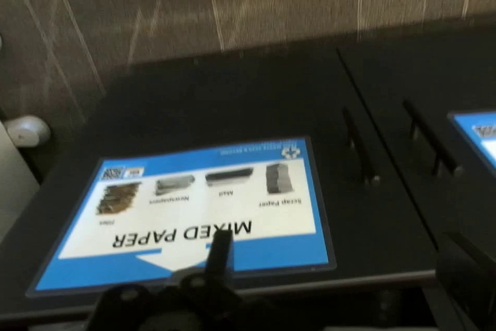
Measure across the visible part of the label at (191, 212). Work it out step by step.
True span ≈ 27.8 cm
Opposite edges: (70, 223), (317, 202)
Apparent span = sqrt((317 - 70)^2 + (223 - 202)^2) = 248 px
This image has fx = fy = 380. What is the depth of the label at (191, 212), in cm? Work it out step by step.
Distance = focal length * true span / apparent span = 380 * 27.8 / 248 = 42.6 cm
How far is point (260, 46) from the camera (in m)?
0.84
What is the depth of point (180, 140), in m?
0.55
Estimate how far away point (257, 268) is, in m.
0.35
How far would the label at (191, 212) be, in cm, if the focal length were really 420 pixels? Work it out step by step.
Distance = focal length * true span / apparent span = 420 * 27.8 / 248 = 47.1 cm
